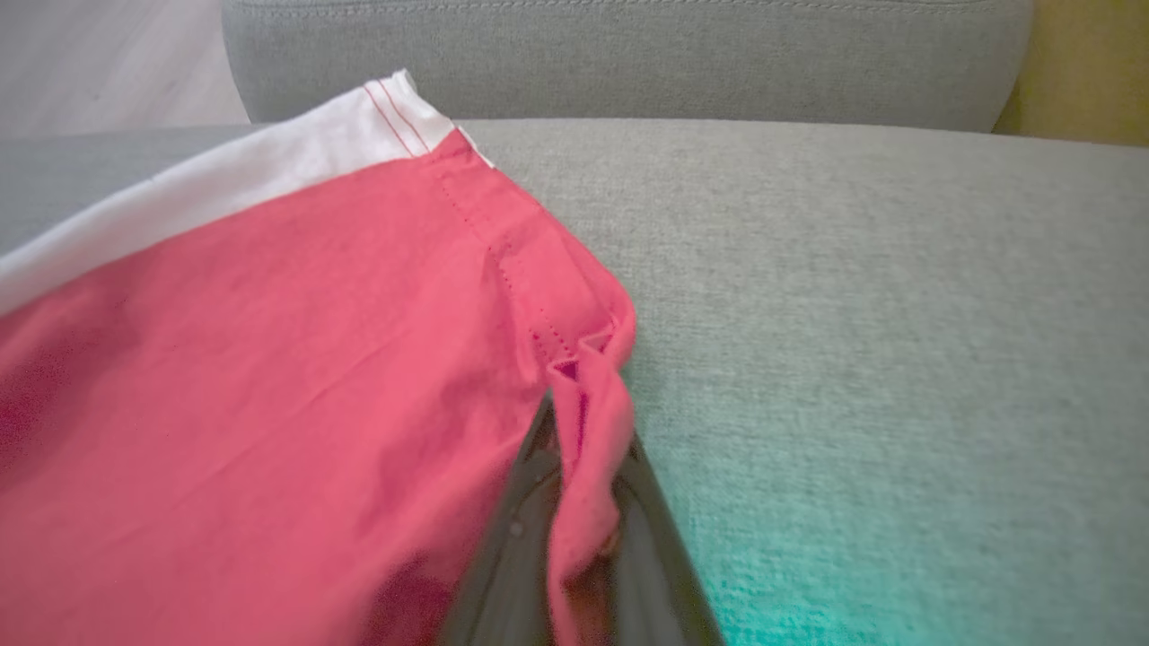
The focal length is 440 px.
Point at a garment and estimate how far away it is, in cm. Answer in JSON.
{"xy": [297, 326], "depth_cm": 11.8}
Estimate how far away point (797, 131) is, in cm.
14.9
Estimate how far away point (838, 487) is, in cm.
9.0
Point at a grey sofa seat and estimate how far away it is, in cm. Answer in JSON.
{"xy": [836, 61], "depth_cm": 25.7}
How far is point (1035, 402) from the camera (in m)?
0.095
